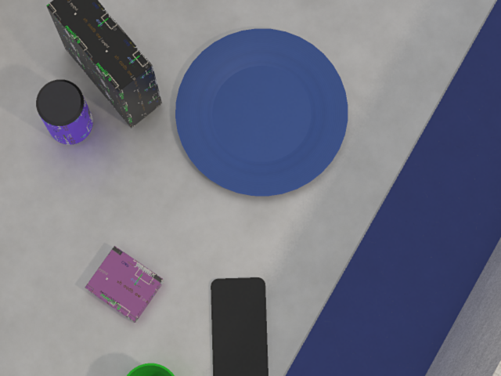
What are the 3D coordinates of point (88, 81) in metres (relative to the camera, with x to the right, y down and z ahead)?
(-0.235, -0.155, 2.245)

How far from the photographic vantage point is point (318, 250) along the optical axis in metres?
2.19

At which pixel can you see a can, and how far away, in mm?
(64, 111), 2110 mm

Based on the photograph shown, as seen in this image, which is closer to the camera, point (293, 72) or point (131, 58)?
point (131, 58)

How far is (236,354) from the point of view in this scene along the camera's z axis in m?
2.16

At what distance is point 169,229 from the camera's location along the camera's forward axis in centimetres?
220.1

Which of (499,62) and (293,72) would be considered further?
(499,62)

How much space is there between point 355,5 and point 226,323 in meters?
0.51

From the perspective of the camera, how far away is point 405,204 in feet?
9.46

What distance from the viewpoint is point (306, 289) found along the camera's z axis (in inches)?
85.94

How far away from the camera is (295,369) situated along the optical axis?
2826 millimetres

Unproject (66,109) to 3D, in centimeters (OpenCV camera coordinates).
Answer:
(-25.2, -10.8, 211.1)

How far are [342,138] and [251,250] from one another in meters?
0.21

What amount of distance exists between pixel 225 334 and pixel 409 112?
0.42m

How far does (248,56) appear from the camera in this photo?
2.24 m

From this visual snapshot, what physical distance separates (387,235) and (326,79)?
0.70 metres

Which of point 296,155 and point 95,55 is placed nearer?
point 95,55

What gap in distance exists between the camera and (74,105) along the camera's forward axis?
2.11m
